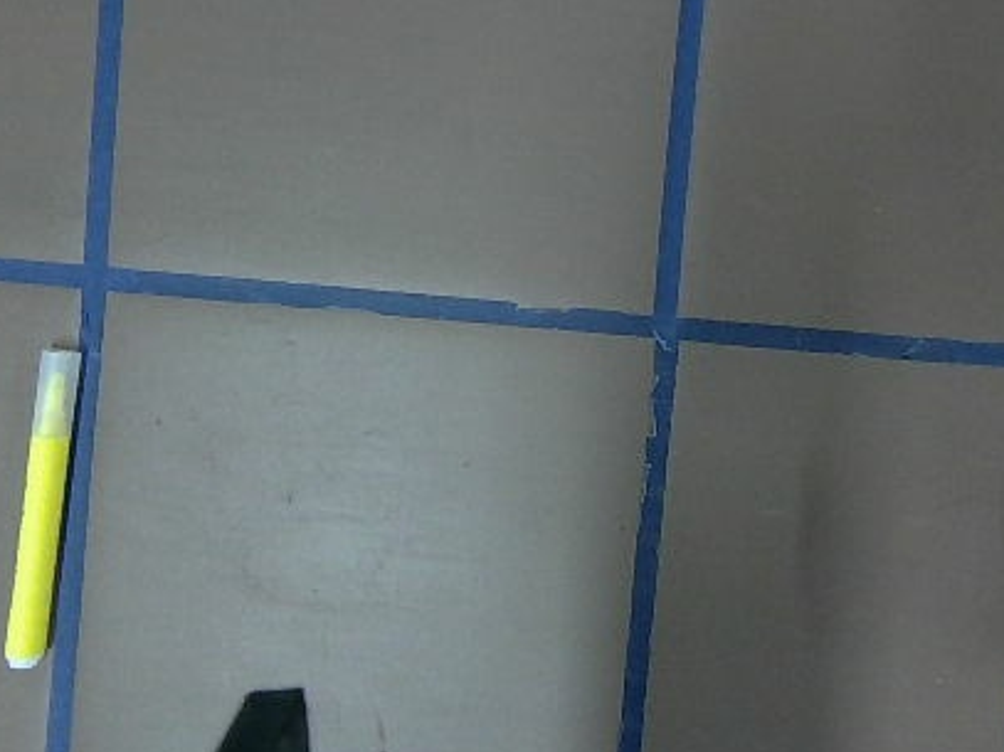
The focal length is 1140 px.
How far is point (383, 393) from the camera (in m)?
0.477
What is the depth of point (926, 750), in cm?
48.4
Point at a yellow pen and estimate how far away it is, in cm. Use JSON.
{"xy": [38, 511], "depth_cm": 47.0}
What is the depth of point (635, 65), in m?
0.473
